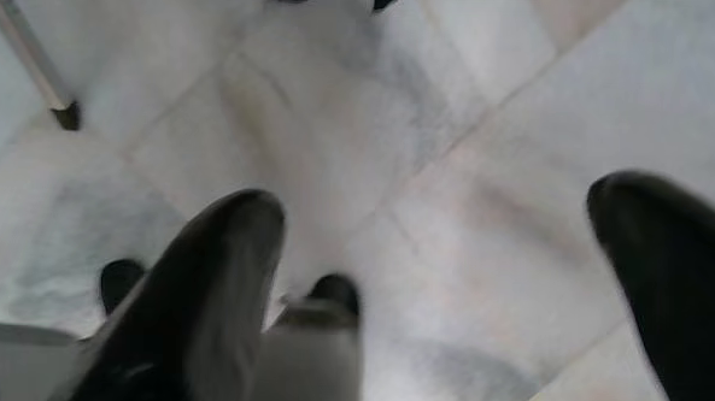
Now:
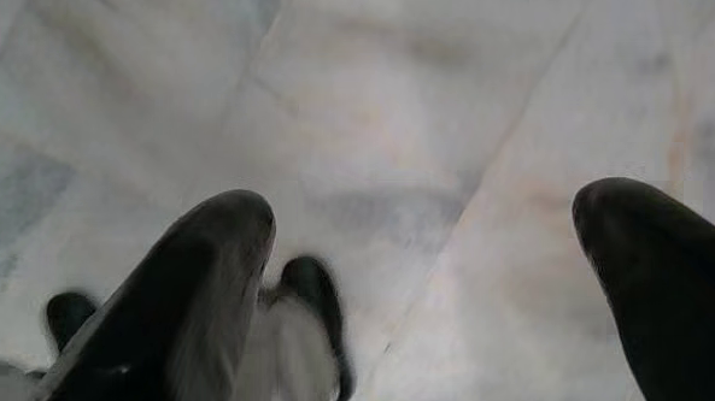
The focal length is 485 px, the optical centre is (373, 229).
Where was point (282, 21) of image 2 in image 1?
[434, 168]
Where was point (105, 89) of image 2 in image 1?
[251, 171]
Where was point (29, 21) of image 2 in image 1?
[209, 88]
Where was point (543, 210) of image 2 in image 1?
out of view
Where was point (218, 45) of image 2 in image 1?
[368, 169]
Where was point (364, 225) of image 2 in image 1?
[438, 377]
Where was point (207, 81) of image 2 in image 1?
[346, 197]
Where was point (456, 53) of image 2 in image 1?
[577, 252]
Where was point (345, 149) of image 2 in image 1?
[447, 302]
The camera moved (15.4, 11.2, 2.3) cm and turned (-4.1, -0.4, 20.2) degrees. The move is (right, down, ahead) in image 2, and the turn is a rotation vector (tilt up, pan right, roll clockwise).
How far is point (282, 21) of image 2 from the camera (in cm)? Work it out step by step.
Same point in image 1: (434, 168)
Lens distortion: small
Corrected for the turn = (434, 168) rotated by (4.1, 0.4, -20.2) degrees = (407, 115)
Shift in x = 407 - 282 = 125 px
Pixels from centre = 407 - 373 = 34 px
Depth = (focal length × move right - pixels from centre × move ahead) / shift = (485 × 15.4 - 34 × 2.3) / 125 = (7469 - 78.2) / 125 = 7390.8 / 125 = 59.1 cm
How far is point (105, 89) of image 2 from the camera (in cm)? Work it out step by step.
Same point in image 1: (251, 171)
Lens distortion: small
Corrected for the turn = (251, 171) rotated by (4.1, 0.4, -20.2) degrees = (235, 182)
Shift in x = 235 - 105 = 130 px
Pixels from centre = 235 - 373 = -138 px
Depth = (focal length × move right - pixels from centre × move ahead) / shift = (485 × 15.4 - (-138) × 2.3) / 130 = (7469 - (-317.4)) / 130 = 7786.4 / 130 = 59.9 cm
